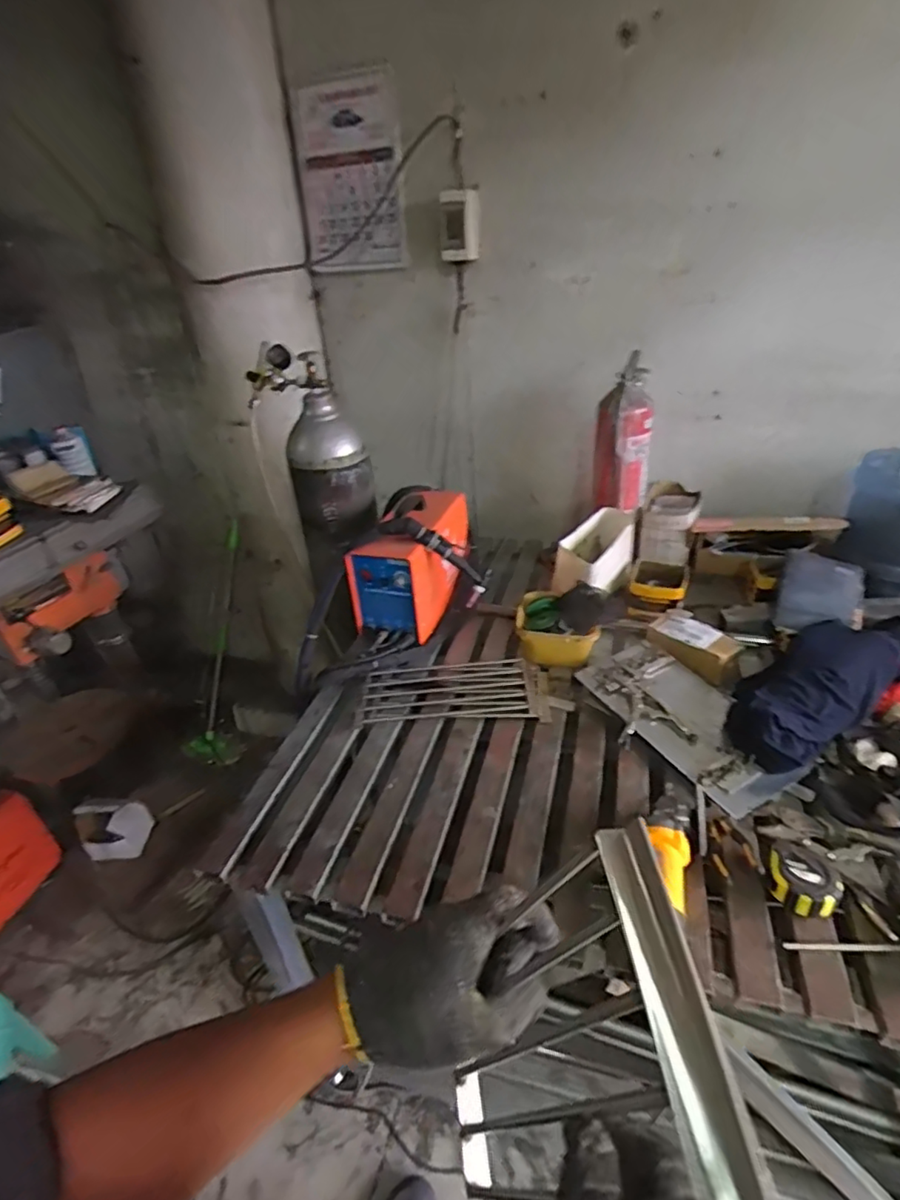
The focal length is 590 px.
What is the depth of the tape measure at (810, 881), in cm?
81.0
